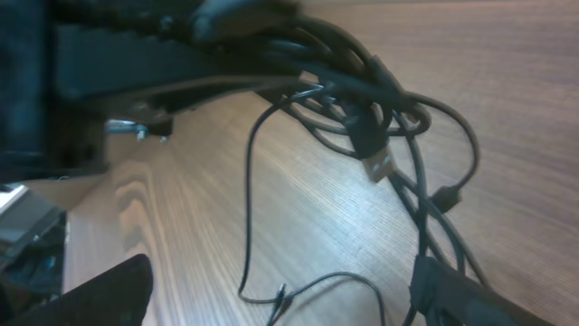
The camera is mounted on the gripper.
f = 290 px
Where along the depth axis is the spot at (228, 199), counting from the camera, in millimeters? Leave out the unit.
438
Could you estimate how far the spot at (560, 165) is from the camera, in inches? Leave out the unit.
9.6
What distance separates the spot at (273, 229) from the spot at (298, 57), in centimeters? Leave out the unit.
28.5
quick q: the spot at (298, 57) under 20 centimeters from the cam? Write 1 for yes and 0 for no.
1
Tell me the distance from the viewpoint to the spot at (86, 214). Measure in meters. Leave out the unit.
0.665
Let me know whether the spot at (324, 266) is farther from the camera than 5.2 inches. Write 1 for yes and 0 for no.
1
